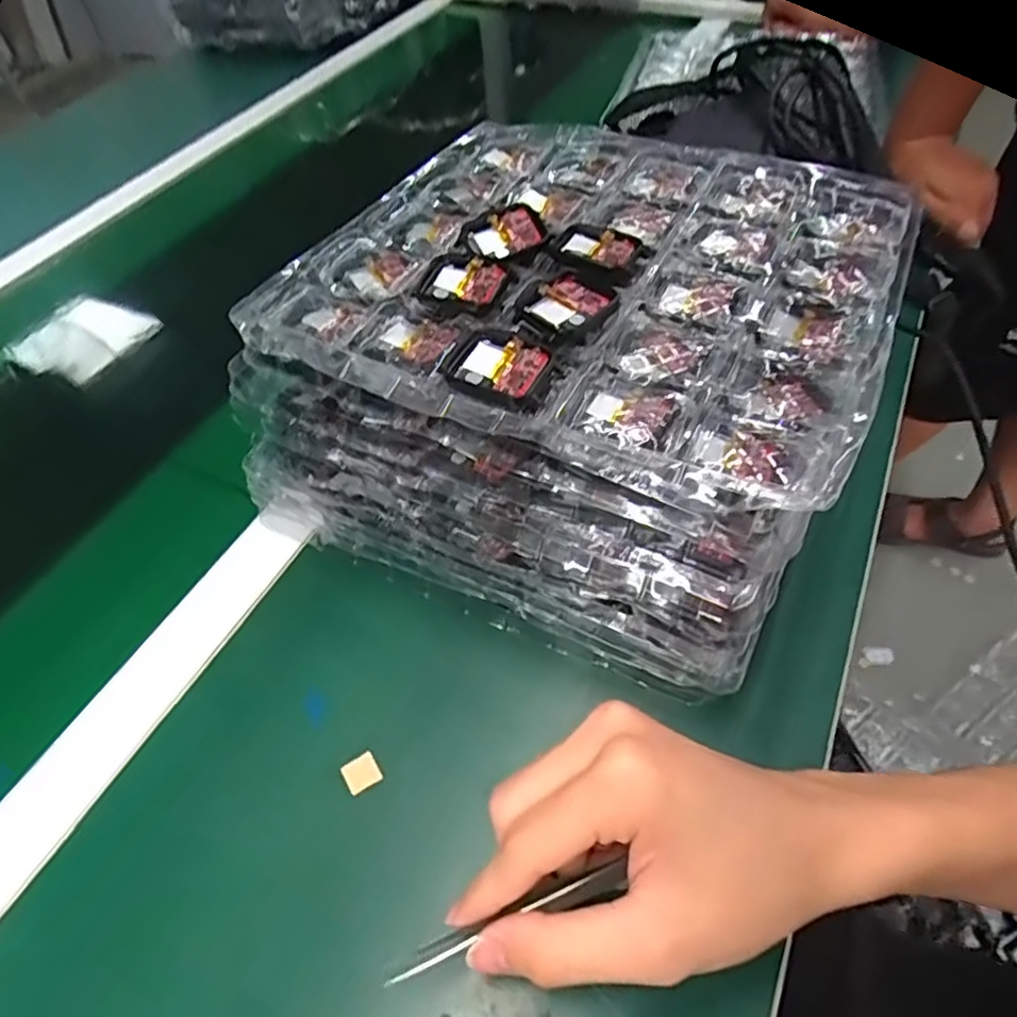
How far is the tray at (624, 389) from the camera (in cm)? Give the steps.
Endpoints: (245, 295), (871, 427)
True size ≈ 33.8 cm
Size in pixels = √((871 − 245)² + (427 − 295)²) = 640 px
Focal length ≈ 680 px
Distance = focal length × true size ÷ size in pixels = 680 × 33.8 ÷ 640 = 35.9 cm
